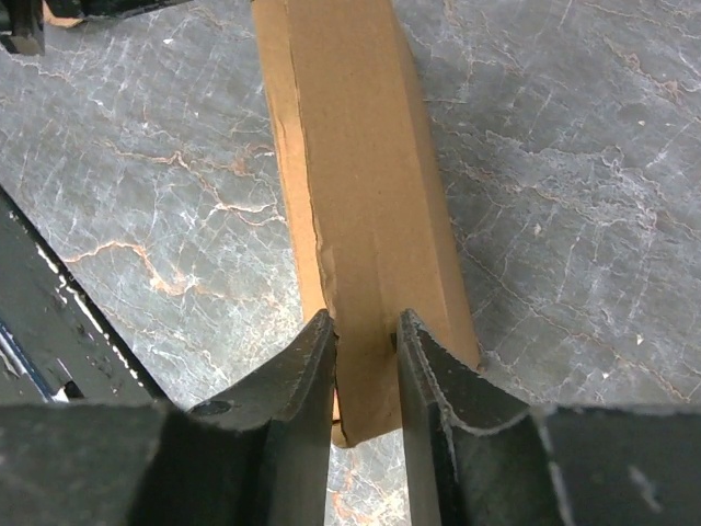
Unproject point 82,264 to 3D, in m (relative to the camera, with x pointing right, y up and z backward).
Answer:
(-0.181, -0.001, -0.328)

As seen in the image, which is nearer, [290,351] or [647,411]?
[647,411]

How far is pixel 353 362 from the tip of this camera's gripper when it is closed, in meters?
0.016

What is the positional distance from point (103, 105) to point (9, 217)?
0.108m

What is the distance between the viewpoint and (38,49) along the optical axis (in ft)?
0.516

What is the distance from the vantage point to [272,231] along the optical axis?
0.288 m

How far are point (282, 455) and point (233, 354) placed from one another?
0.754 feet

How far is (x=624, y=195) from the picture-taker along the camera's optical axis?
233mm

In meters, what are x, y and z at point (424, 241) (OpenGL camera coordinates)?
(0.025, 0.007, -0.158)

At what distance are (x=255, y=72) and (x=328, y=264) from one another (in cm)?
20.4

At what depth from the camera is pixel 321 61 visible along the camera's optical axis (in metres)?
0.154

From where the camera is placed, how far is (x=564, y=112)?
0.802 feet

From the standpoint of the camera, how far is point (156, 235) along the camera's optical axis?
1.025ft

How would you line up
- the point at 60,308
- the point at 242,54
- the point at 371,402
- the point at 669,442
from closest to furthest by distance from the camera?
the point at 669,442 < the point at 371,402 < the point at 242,54 < the point at 60,308

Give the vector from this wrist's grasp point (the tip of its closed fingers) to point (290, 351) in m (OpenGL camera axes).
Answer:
(-0.018, -0.003, 0.042)

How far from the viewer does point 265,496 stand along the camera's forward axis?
61 millimetres

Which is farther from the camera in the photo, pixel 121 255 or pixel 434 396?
pixel 121 255

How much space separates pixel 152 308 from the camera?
1.012ft

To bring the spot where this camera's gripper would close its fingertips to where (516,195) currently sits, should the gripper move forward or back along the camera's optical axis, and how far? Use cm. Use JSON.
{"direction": "forward", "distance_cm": 9.9}

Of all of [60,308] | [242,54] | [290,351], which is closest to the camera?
[290,351]

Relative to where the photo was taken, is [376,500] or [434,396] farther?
[376,500]

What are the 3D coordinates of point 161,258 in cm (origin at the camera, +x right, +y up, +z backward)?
(-12.1, 0.3, -31.0)

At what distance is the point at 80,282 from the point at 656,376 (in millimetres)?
350

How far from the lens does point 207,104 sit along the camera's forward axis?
309mm

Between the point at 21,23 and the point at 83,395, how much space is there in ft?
0.802

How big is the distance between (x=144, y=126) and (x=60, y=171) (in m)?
0.073

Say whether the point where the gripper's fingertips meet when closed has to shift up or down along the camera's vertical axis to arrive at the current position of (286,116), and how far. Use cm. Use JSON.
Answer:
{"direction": "up", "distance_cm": 6.4}
